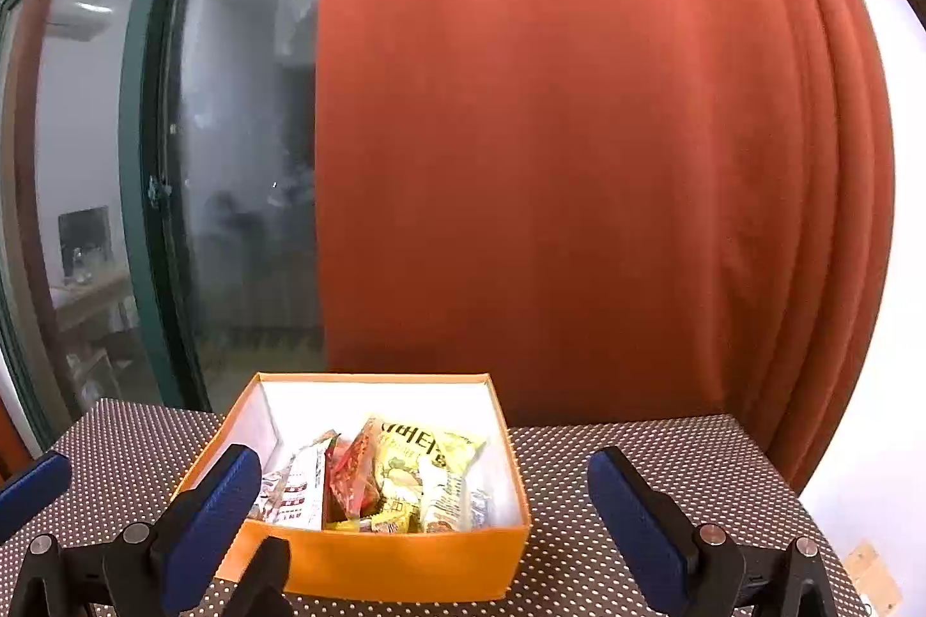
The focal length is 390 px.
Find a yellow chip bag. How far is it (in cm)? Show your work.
Position in the image: (420, 465)
Endpoints: (374, 470), (464, 485)
Apparent size = √((464 − 374)² + (485 − 470)²) = 91 px
Physical size ≈ 9.0 cm
Distance from the camera = focal length × physical size / apparent size = 390 × 9.0 / 91 = 38.6 cm
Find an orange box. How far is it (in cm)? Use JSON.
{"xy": [282, 411], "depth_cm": 49.7}
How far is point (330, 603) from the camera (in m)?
0.298
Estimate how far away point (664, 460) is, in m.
0.465
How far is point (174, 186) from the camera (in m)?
0.616
